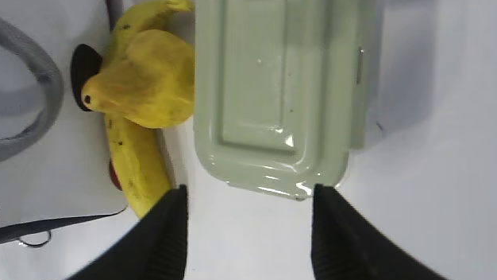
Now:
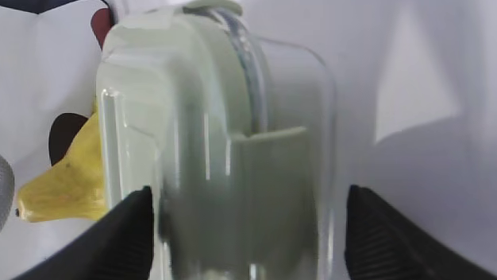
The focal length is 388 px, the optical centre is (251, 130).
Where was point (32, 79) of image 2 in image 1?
[56, 10]
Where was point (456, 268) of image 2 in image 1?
on the gripper
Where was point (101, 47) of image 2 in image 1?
out of view
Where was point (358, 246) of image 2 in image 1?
on the gripper
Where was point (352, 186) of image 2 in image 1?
on the gripper
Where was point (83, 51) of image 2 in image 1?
out of view
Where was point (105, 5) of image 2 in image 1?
out of view
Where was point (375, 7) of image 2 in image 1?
out of view
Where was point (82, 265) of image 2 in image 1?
on the gripper
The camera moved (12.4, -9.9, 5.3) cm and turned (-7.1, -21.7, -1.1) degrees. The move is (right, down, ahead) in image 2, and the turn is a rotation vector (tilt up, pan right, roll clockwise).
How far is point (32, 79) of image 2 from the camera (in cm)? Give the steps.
Same point in image 1: (56, 10)
Lens distortion: small
Corrected for the turn = (56, 10) rotated by (7.1, 21.7, 1.1) degrees = (215, -32)
Shift in x = 215 - 32 = 183 px
Pixels from centre = 215 - 251 = -36 px
Depth = (focal length * move right - pixels from centre * move ahead) / shift = (388 * 12.4 - (-36) * 5.3) / 183 = (4811.2 - (-190.8)) / 183 = 5002 / 183 = 27.3 cm
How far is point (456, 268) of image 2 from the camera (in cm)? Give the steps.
Same point in image 1: it moves with the camera, so can't triangulate
Depth ≈ 7.6 cm
